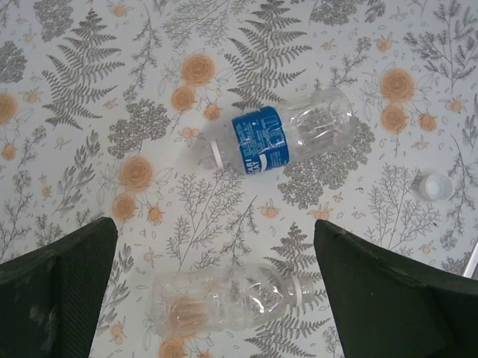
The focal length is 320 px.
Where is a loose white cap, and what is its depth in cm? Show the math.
Pixel: (436, 186)
Edge pixels: (433, 173), (437, 200)
Size in pixels = sqrt((437 - 433)**2 + (200 - 173)**2) = 27 px
Physical size ~ 3.0 cm
Depth = focal length * physical size / size in pixels = 320 * 3.0 / 27 = 35.6 cm
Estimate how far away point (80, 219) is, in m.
0.382
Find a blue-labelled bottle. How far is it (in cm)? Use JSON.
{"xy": [276, 138], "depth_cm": 31.8}
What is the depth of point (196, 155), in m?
0.383
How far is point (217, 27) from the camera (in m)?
0.400
